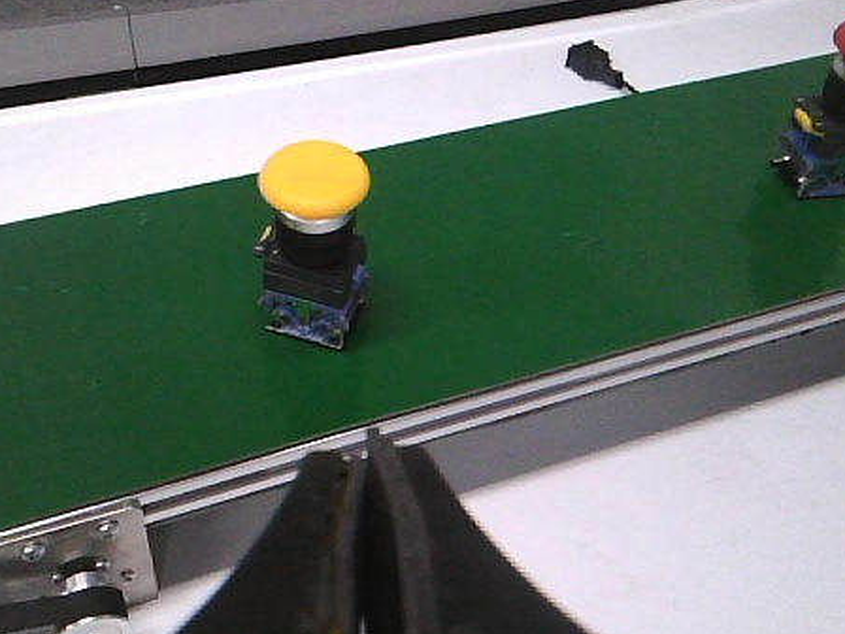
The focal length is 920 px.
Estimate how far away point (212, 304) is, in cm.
37.3
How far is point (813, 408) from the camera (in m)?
0.431
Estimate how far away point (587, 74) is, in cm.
60.8
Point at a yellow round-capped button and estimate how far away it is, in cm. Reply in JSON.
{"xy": [314, 180], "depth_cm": 30.5}
